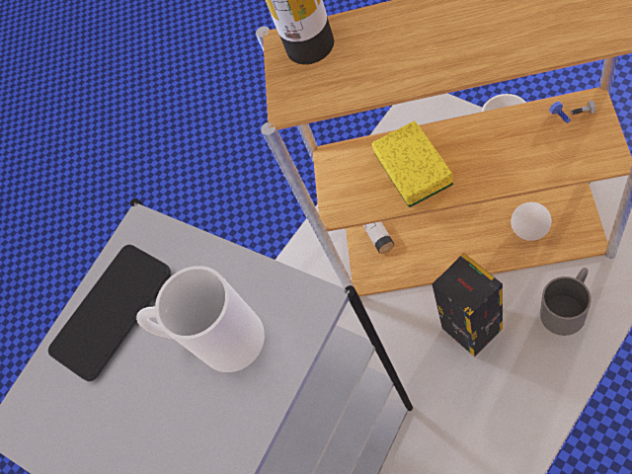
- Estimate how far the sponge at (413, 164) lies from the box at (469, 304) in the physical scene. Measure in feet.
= 0.7
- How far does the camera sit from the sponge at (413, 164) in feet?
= 3.3
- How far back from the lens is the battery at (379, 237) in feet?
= 4.1
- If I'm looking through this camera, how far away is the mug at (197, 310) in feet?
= 2.2
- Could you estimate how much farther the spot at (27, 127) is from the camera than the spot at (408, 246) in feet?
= 4.5
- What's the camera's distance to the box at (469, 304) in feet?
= 3.2
